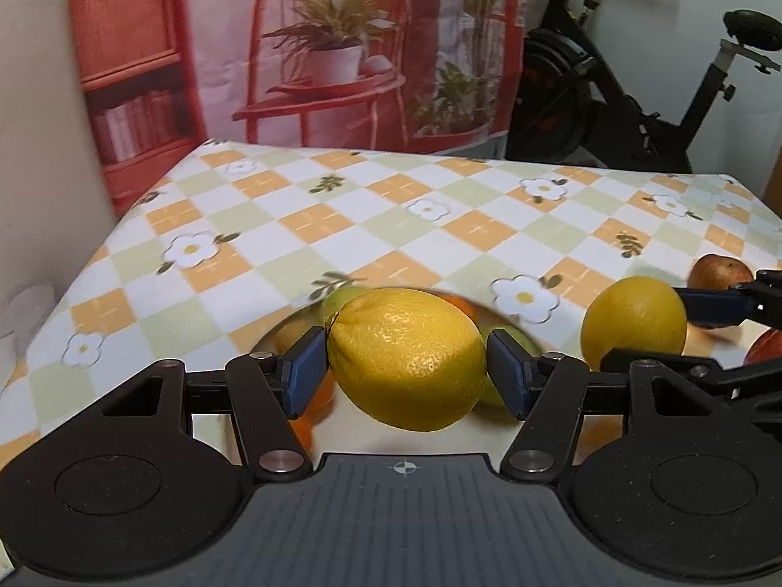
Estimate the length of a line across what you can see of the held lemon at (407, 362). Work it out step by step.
Real size ~ 5.1 cm
Edges: (402, 288), (412, 430)
Apparent size = sqrt((412 - 402)**2 + (430 - 288)**2) = 142 px
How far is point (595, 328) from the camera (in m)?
0.185
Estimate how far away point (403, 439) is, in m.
0.223
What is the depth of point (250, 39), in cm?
71.9
